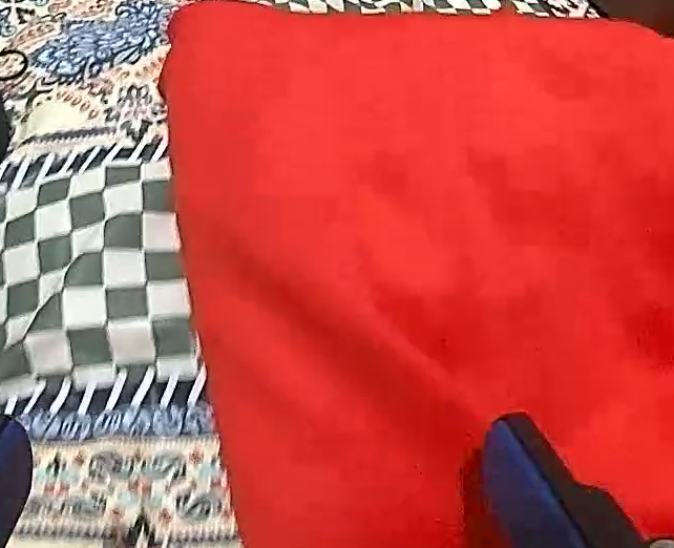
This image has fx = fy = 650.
Please report the distance between the lens and the red garment seen at <477, 299>. I need it in centimetres. No need to be exact.
16
Looking at this photo, what's the depth of the spot at pixel <348, 547>? I need it in centimetres. No need to be exact.
14
Does the gap between the lens and the spot at pixel <602, 288> exceed 10 cm?
yep
Is it the case that the spot at pixel <367, 451> lies farther from the camera than the patterned bedspread seen at <88, 247>?
nope
please estimate depth for the spot at pixel <12, 120>
I need it in centimetres. No need to be exact.
26
Give me the range from the camera to the spot at pixel <551, 103>. I need it in centimetres. No need to be exact.
18
please estimate depth for the spot at pixel <548, 63>
I need it in centimetres. No need to be exact.
19
Tell me if the spot at pixel <660, 274> is beyond 9 cm from the camera.
yep
